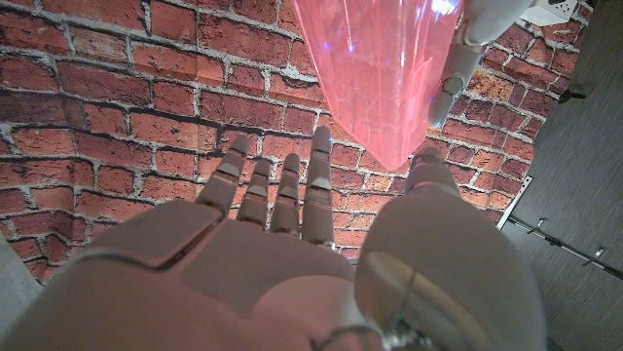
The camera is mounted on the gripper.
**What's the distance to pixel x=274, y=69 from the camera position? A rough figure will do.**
50 cm

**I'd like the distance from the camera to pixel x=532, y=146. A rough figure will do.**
77 cm

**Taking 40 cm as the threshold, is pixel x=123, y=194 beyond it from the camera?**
yes

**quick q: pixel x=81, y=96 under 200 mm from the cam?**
no

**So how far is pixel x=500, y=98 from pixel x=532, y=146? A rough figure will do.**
24 cm

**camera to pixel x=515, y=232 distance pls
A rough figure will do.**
155 cm

